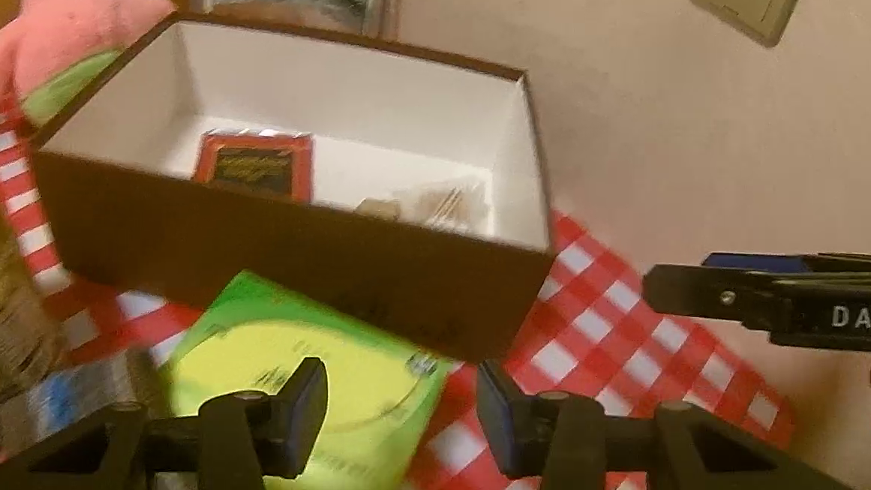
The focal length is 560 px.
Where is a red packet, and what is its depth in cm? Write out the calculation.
Position in the image: (253, 165)
Opposite edges: (197, 161), (311, 169)
Span in pixels = sqrt((311 - 197)^2 + (169 - 161)^2) = 114 px
Real span: about 10.9 cm
Depth = focal length * real span / span in pixels = 560 * 10.9 / 114 = 53.5 cm
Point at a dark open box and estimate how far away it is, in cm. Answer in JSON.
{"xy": [268, 248], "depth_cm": 32.8}
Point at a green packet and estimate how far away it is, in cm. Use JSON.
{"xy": [364, 397], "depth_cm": 26.1}
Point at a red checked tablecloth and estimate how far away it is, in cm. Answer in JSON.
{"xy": [628, 330], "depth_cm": 43.9}
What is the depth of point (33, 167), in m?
0.307
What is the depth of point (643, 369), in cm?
40.9
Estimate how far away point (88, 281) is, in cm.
37.8
